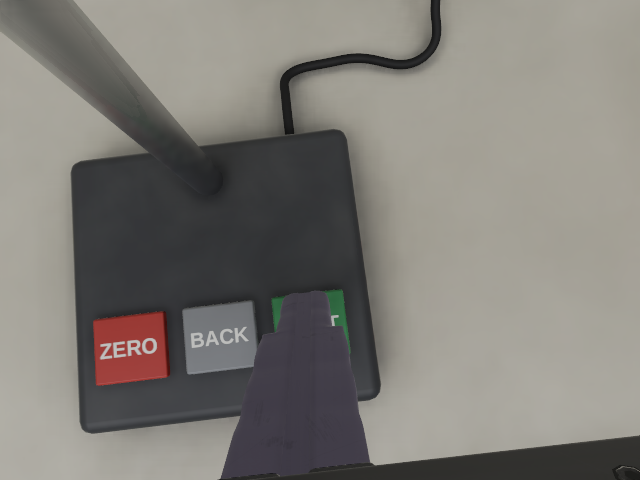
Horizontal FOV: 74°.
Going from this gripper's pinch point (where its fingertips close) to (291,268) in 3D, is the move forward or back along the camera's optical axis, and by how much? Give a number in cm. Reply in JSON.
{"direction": "forward", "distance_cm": 3.4}

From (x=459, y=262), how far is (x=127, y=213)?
20.5 cm

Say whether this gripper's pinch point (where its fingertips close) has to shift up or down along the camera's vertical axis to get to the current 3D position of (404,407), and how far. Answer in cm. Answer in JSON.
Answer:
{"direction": "down", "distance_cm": 6.5}

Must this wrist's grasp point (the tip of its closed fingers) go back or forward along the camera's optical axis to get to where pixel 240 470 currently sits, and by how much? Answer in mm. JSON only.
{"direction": "back", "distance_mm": 116}

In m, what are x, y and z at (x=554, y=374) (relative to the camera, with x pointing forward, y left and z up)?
(0.258, -0.143, -0.082)

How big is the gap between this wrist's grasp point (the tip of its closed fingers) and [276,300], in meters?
0.033

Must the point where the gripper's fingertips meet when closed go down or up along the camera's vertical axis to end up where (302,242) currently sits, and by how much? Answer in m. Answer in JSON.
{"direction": "up", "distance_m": 0.035}

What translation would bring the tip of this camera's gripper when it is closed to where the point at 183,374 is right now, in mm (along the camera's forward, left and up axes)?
(27, 69, -37)

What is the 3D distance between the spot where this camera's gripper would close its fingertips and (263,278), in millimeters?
45

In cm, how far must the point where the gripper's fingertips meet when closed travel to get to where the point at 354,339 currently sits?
4.1

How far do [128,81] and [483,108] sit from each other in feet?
0.757

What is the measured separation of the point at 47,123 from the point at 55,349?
0.152m

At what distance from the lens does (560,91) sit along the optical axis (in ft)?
0.930

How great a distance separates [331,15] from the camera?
296mm

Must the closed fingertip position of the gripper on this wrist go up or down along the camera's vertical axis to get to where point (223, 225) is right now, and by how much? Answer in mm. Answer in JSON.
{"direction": "up", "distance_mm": 45}

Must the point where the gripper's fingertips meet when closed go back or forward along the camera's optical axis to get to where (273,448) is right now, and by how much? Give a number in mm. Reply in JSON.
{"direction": "back", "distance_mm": 111}

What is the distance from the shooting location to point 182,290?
239 millimetres

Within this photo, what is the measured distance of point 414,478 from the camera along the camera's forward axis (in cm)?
6.8

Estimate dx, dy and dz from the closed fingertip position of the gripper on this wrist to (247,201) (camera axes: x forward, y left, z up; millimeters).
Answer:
(40, 36, 59)

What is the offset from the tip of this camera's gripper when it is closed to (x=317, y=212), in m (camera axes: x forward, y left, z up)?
(0.038, -0.005, 0.053)
